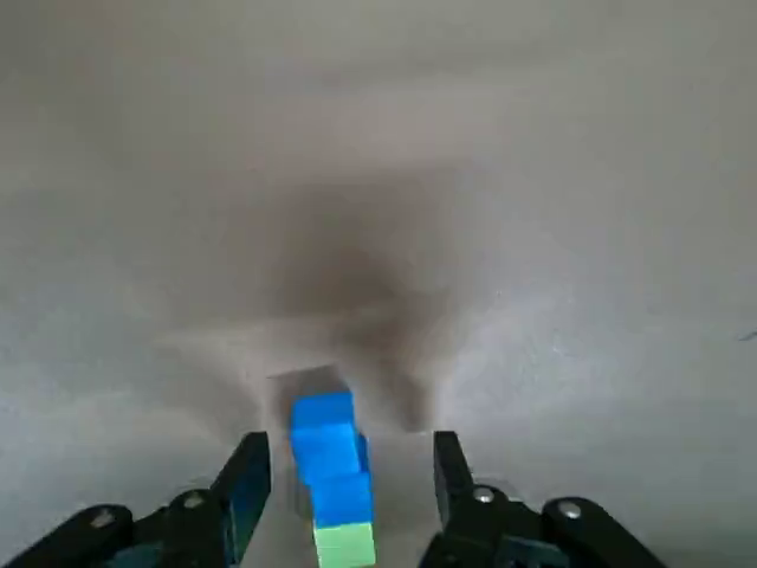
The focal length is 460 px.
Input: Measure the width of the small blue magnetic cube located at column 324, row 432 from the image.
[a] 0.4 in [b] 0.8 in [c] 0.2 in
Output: b
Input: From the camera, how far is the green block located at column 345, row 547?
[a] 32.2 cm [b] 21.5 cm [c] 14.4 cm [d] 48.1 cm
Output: c
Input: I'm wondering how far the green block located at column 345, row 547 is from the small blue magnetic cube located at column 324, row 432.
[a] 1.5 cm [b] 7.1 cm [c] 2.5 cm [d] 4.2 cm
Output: d
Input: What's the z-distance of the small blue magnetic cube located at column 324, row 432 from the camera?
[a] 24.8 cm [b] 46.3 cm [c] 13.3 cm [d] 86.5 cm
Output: c
